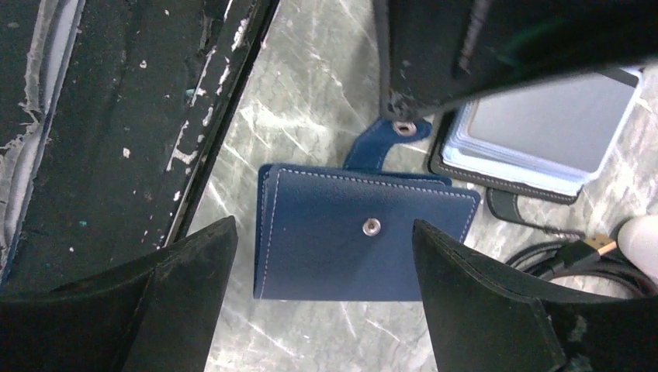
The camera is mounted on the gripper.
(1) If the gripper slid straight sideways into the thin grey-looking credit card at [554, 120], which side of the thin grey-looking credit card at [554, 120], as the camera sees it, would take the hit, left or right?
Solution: left
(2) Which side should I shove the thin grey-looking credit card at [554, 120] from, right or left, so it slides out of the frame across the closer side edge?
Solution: left
